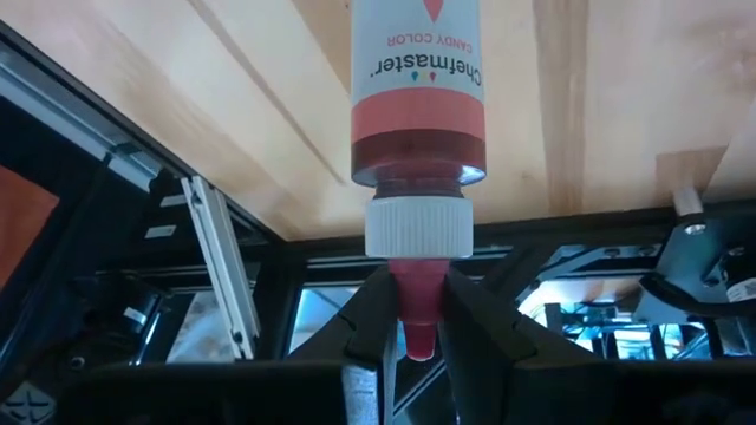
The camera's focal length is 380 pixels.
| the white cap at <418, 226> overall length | 2.7 centimetres |
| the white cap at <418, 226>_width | 1.4 centimetres |
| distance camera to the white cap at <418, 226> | 8.9 centimetres |
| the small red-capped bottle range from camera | 8.6 centimetres |
